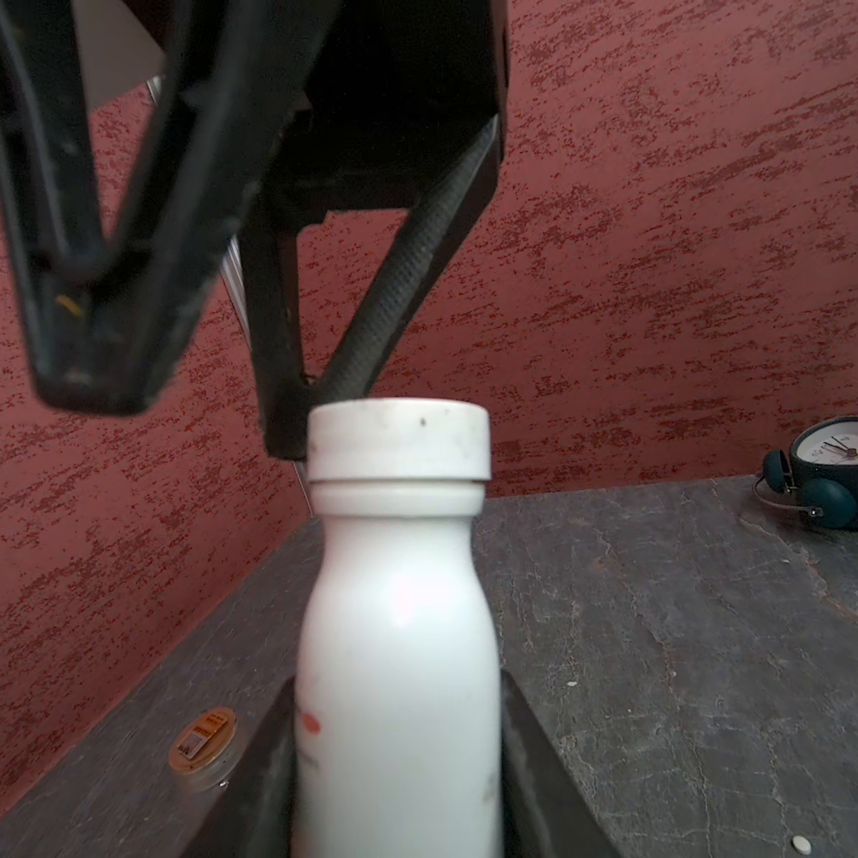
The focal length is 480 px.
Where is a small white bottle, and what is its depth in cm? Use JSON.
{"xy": [399, 671], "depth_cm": 6.7}
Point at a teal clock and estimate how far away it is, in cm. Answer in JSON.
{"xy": [856, 477], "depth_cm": 35.9}
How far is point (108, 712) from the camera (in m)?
0.495
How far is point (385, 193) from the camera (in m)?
0.112
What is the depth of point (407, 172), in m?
0.107
